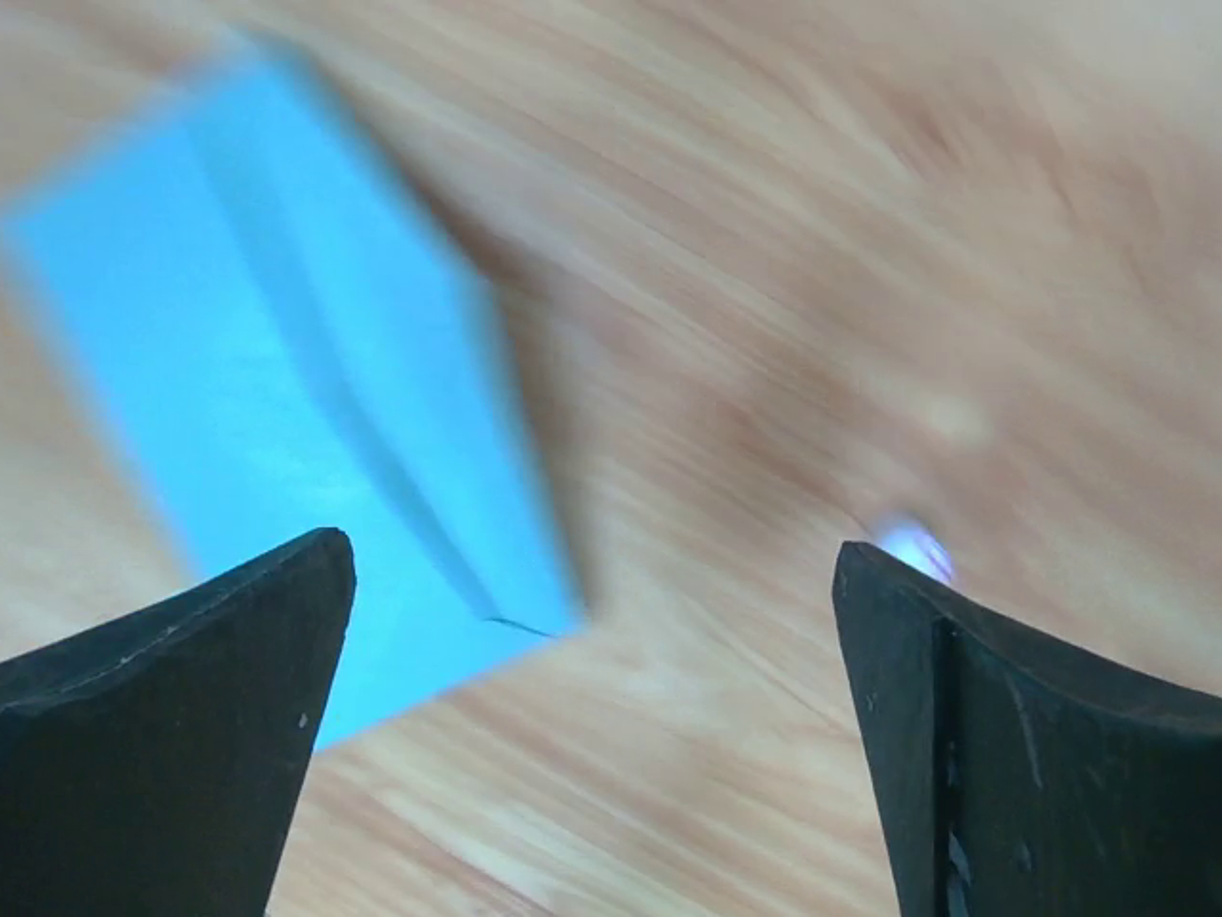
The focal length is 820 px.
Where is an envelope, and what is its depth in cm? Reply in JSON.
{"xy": [256, 300], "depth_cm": 27.3}
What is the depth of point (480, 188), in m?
0.26
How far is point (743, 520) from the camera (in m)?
0.27
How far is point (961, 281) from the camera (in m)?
0.24
